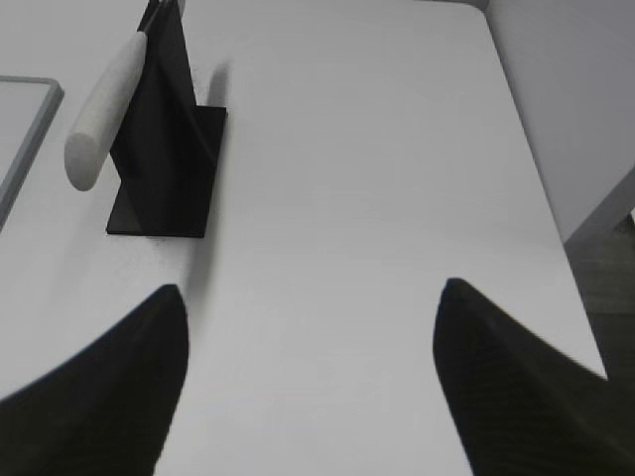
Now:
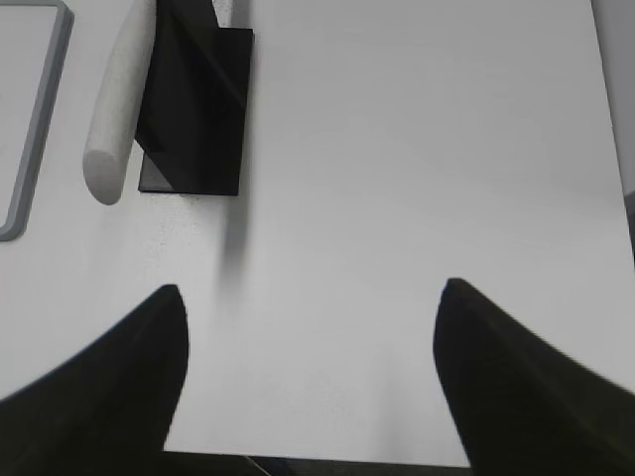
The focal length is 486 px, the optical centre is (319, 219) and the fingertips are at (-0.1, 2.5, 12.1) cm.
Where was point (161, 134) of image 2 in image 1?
[140, 160]
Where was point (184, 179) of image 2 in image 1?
[153, 218]
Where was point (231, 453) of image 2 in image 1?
out of view
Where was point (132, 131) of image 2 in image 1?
[114, 129]
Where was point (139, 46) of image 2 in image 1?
[128, 71]
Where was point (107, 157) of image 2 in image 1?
[89, 139]
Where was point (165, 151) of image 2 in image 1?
[141, 178]
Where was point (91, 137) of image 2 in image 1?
[77, 123]
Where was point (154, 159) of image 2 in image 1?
[128, 188]
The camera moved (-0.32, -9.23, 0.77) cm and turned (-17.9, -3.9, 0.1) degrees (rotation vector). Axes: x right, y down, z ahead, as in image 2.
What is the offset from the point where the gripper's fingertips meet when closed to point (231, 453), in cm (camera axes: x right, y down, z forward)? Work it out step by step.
In image 1: out of view, so can't triangulate
Depth: about 33.7 cm
Right of the camera: about -6.0 cm
Down from the camera: about 16.1 cm
From the fingertips = (right, down, depth) - fingertips = (-6.0, 16.1, 33.7) - (-0.1, 2.5, 12.1) = (-5.9, 13.6, 21.6) cm
If I closed now, would that point be between the fingertips? no
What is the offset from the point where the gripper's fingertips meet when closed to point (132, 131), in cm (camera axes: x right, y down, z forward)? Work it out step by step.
In image 1: (114, 129)
Lens distortion: small
Corrected for the turn = (114, 129) rotated by (17.9, 3.9, -0.1) degrees = (131, -38)
Shift in y = -38 - 131 = -169 px
Pixels from centre = -38 - 219 = -257 px
Depth = (focal length * move down - pixels from centre * move ahead) / shift = (486 * (-9.23) - (-257) * 0.77) / (-169) = (-4485.78 - (-197.89)) / (-169) = -4287.89 / (-169) = 25.4 cm
Right of the camera = (x - centre x) * depth / focal length = (132 - 319) * 25.4 / 486 = -9.8 cm
Down from the camera = (y - centre y) * depth / focal length = (131 - 219) * 25.4 / 486 = -4.6 cm
From the fingertips = (right, down, depth) - fingertips = (-9.8, -4.6, 25.4) - (-0.1, 2.5, 12.1) = (-9.7, -7.1, 13.3) cm
If I closed now, would that point be between the fingertips? no
